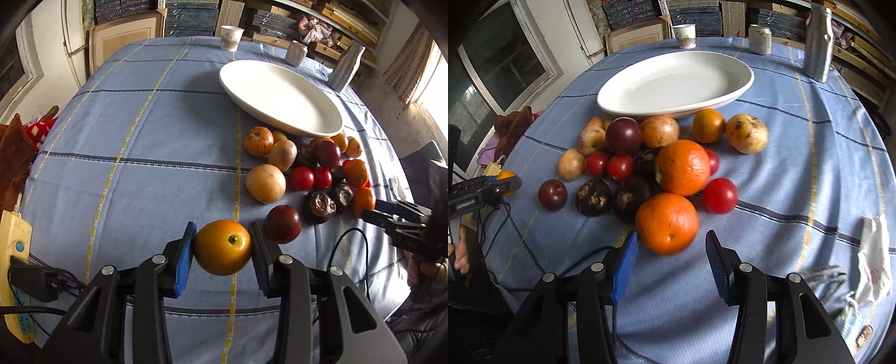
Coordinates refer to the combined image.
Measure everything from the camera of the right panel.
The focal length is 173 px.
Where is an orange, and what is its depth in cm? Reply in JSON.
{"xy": [667, 223], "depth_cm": 11.1}
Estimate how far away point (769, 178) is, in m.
0.15
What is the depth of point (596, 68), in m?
0.46
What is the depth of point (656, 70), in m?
0.30
